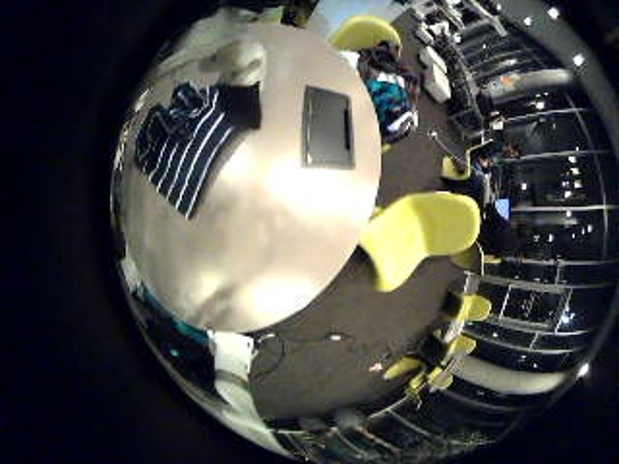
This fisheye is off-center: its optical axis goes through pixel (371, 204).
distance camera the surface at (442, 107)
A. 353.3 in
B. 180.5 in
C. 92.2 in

C. 92.2 in

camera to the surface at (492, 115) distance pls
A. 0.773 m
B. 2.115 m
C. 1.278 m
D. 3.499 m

B. 2.115 m

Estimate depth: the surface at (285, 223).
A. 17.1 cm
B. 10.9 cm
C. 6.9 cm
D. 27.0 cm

D. 27.0 cm

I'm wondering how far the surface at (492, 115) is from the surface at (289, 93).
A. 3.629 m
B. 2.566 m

A. 3.629 m

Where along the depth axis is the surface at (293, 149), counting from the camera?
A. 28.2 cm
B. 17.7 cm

A. 28.2 cm

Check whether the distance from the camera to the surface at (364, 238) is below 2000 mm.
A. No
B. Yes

B. Yes

